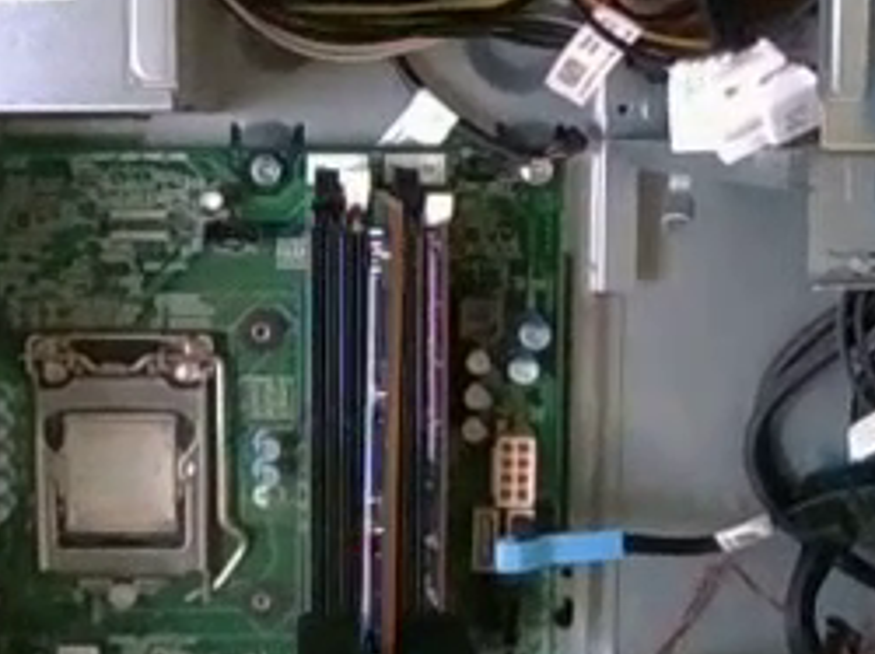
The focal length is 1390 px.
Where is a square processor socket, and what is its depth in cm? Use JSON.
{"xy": [124, 400], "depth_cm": 37.1}
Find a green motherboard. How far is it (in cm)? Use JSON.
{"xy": [8, 365], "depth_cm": 37.5}
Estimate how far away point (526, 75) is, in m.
0.38
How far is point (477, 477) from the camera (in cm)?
37.1
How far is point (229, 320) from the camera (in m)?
0.37
